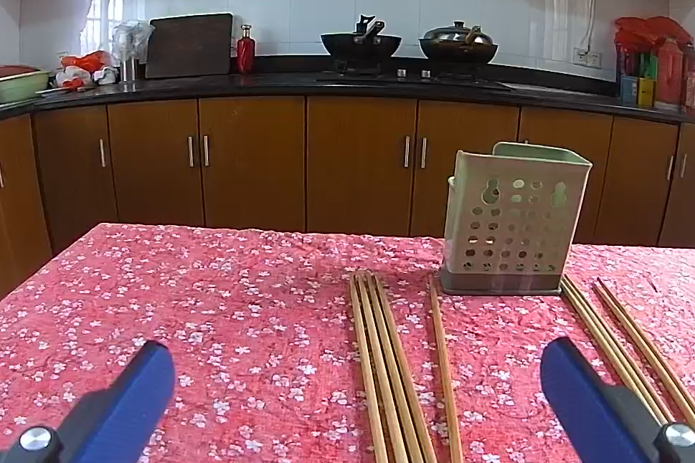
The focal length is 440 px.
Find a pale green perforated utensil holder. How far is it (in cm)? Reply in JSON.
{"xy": [513, 221], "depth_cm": 40.1}
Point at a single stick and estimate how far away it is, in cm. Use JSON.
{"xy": [447, 385], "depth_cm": 29.6}
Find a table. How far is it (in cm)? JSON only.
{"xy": [218, 314], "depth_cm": 37.6}
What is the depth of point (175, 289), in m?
0.412
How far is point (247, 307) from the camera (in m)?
0.392
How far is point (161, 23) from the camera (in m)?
1.766
